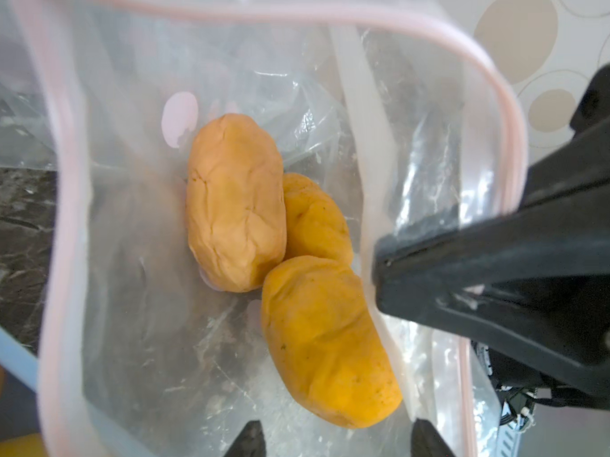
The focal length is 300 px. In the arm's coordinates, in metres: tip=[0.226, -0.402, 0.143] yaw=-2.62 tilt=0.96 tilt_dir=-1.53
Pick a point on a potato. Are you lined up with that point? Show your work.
Potato: at (236, 206)
Spot straight below the gripper: (229, 406)
Offset right in the image ≈ -0.031 m, after correcting for the viewing angle (in raw pixels, the point is right of the landing spot)
Offset up in the image ≈ 0.085 m
Image right, in the arm's axes = (cos(yaw), sin(yaw)) = (cos(-2.62), sin(-2.62)) = (-0.867, -0.498)
Image up, in the arm's axes = (-sin(yaw), cos(yaw)) = (0.498, -0.867)
Move = offset right * image right + offset up * image up = -0.031 * (-0.867, -0.498) + 0.085 * (0.498, -0.867) = (0.069, -0.058) m
Target = tip + move = (0.226, -0.402) + (0.069, -0.058) = (0.295, -0.460) m
Distance to move = sqrt(0.069^2 + (-0.058)^2) = 0.090 m
Lined up (within 0.02 m)? 0.090 >= 0.02, so no
